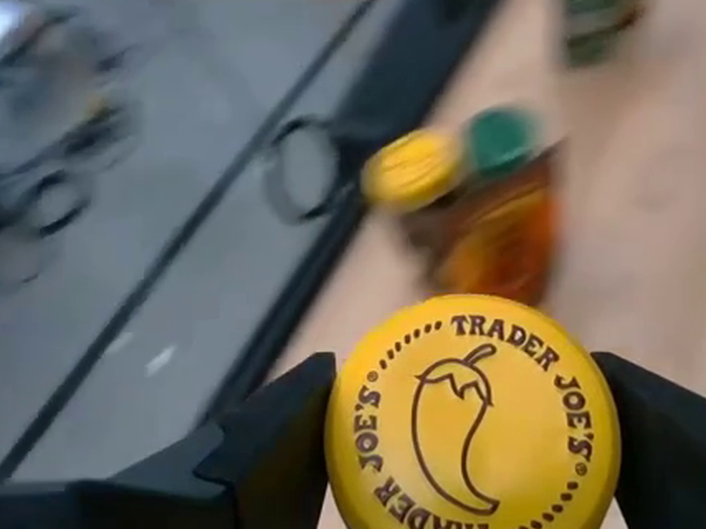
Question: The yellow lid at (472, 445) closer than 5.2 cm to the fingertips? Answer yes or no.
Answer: Yes

